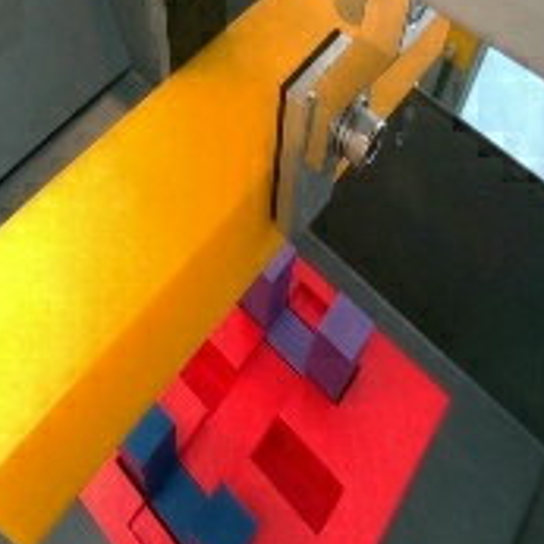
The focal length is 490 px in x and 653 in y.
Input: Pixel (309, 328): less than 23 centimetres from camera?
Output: no
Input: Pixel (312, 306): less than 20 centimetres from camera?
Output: no
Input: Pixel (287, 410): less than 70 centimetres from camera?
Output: yes
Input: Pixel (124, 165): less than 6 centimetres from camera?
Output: no
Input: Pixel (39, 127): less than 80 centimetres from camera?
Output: yes
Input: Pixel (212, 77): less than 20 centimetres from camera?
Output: yes
